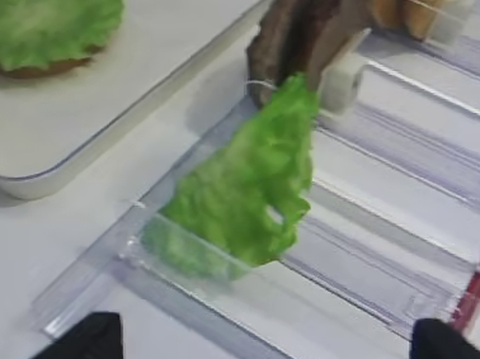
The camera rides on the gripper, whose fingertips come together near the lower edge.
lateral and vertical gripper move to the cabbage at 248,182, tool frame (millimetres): 11 to the left, 22 down
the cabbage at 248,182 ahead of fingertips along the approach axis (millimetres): 172
